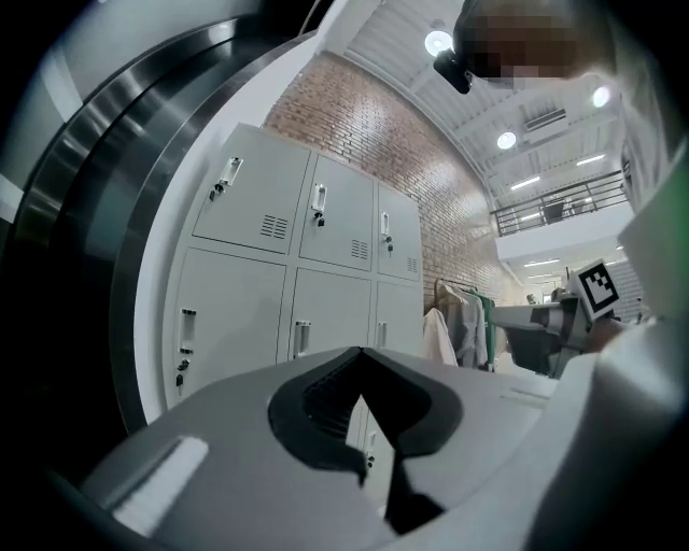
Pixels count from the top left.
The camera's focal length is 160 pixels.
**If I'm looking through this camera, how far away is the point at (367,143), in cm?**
Close to 127.1cm.

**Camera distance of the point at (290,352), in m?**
0.366m or so.

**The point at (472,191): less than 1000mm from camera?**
No

